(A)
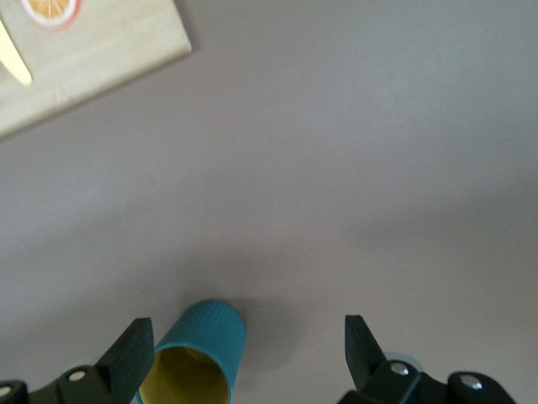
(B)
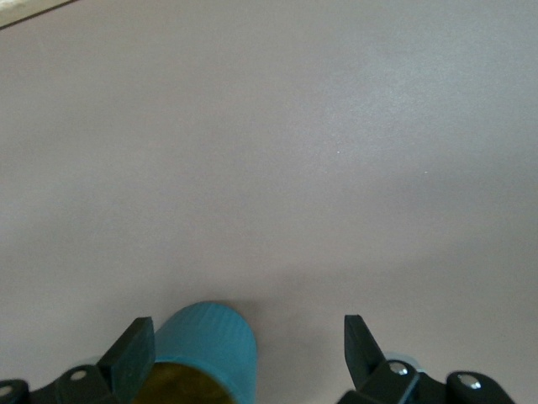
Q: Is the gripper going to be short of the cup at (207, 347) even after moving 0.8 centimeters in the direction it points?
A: Yep
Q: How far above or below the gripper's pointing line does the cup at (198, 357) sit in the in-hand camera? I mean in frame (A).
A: 13.4 centimeters down
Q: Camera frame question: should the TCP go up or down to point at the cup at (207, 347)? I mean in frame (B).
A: Down
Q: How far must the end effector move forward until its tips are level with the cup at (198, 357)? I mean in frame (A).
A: About 18.1 centimeters
